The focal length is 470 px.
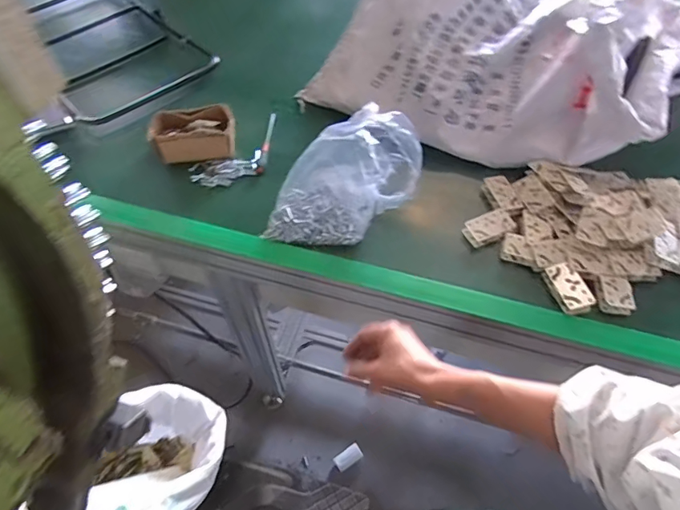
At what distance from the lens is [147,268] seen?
1005 millimetres

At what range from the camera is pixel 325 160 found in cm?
73.0

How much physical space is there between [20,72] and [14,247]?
0.084 m

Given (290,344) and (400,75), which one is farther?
(290,344)

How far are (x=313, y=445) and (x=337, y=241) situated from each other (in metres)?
0.824

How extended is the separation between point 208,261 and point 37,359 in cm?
59.9

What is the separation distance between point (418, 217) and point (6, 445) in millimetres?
817

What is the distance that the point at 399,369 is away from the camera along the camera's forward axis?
479 millimetres

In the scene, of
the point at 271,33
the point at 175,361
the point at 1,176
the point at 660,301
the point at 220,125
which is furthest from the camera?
the point at 175,361

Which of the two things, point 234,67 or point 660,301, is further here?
point 234,67

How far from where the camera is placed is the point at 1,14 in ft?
0.473

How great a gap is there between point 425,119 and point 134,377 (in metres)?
1.232

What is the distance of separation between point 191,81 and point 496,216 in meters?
0.720

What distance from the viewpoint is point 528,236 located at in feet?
2.491

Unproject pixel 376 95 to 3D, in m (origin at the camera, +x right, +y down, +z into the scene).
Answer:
(0.072, -0.316, 0.930)

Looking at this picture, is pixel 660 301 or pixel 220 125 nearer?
pixel 660 301

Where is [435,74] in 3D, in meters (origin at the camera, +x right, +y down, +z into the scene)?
(0.178, -0.340, 0.883)

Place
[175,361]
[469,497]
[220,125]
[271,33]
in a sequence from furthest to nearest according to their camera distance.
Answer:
[175,361] > [469,497] > [271,33] > [220,125]

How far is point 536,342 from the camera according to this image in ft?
2.348

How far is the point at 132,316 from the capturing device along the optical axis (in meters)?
1.459

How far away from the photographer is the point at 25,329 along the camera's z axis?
227 millimetres

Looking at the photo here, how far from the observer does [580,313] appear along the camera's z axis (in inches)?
27.34

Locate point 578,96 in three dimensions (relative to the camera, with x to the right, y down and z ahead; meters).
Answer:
(0.446, -0.296, 0.881)
